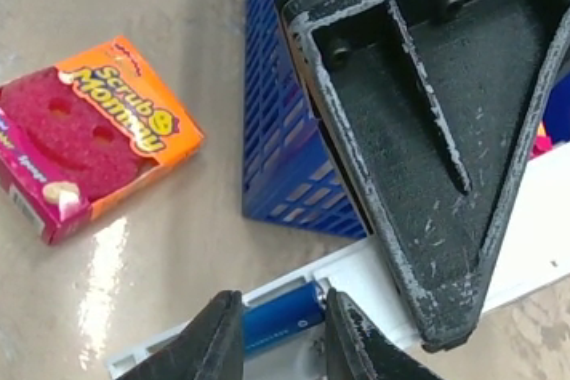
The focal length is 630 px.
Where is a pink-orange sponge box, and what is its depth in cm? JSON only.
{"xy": [82, 130], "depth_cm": 43.9}
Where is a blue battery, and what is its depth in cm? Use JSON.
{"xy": [293, 313], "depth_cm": 15.4}
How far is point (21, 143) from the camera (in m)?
0.415
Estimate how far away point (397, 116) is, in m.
0.154
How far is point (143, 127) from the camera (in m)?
0.459
